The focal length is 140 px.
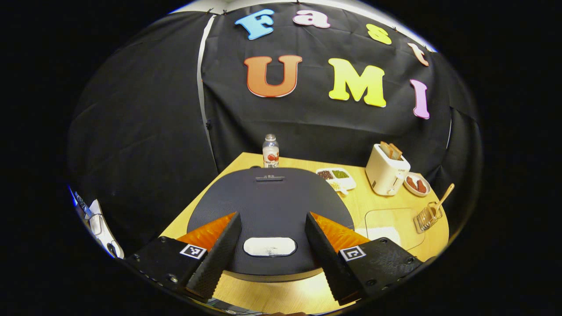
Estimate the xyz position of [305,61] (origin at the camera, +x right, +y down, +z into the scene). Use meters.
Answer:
(0.122, -0.545, 0.512)

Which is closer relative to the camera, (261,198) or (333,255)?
(333,255)

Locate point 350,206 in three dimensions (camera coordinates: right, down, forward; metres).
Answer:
(0.220, 0.166, 0.385)

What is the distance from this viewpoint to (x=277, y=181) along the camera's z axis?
23.9 centimetres

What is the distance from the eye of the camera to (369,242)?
0.218ft

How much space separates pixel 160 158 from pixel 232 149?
44.7cm

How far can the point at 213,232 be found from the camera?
96 mm

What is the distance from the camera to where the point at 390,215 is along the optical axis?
1.031 ft

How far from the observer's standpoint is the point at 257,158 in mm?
713

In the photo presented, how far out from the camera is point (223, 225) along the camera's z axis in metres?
0.11

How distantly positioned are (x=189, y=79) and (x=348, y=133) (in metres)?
0.93

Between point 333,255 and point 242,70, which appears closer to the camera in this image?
point 333,255

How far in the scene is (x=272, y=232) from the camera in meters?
0.14

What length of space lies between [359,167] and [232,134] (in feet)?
2.35

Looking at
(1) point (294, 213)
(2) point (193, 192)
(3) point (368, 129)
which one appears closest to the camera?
(1) point (294, 213)

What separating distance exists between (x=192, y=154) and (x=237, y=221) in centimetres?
76.9

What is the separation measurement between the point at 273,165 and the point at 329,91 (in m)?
0.48

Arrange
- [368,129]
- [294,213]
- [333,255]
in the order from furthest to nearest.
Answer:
[368,129], [294,213], [333,255]

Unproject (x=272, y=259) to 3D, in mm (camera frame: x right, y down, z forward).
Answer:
(-8, 113, 107)

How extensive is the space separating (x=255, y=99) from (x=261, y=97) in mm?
32

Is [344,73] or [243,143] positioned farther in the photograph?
[243,143]

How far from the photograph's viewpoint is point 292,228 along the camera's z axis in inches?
5.85

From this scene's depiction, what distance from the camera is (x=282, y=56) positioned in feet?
1.68
